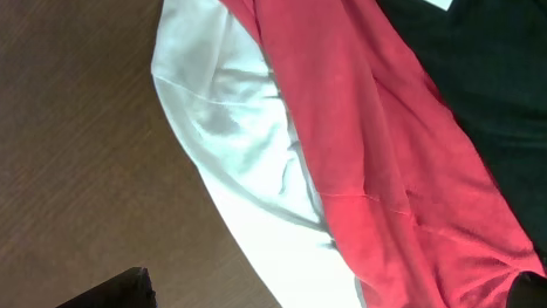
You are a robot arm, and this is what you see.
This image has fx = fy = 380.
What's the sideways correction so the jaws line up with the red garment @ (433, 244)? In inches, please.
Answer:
Right 2.4 inches.
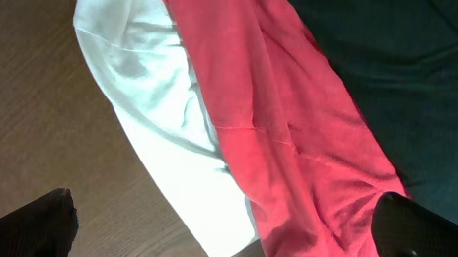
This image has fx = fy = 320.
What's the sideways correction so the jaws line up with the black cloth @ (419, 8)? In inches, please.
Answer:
Right 4.7 inches.
